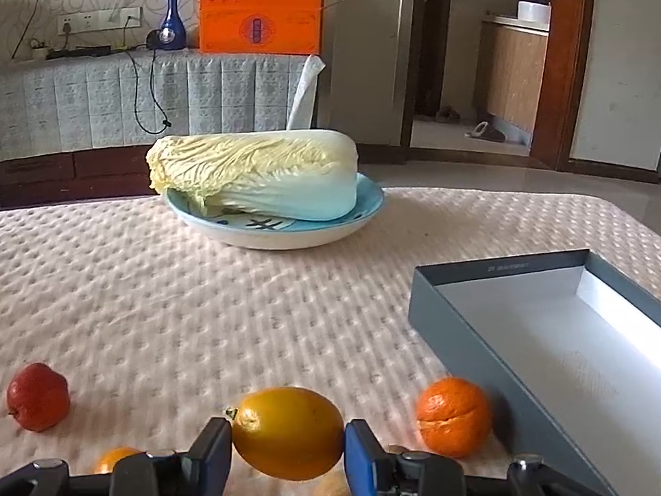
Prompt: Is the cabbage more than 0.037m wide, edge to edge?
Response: Yes

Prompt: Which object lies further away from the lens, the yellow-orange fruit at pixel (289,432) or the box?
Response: box

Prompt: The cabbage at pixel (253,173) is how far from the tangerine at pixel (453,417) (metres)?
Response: 0.288

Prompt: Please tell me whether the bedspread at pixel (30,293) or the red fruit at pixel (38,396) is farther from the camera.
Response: bedspread

